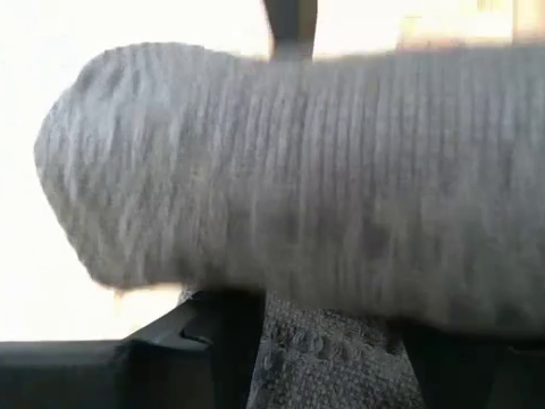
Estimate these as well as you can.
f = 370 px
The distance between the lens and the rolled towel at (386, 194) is 0.058 m.
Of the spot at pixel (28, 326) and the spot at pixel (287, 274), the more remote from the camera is the spot at pixel (28, 326).
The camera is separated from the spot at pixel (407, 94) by 0.059 m.
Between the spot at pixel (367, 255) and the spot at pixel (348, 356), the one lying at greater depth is the spot at pixel (348, 356).
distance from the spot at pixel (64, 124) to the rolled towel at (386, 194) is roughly 0.061 m
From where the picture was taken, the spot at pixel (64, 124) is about 0.072 m away.
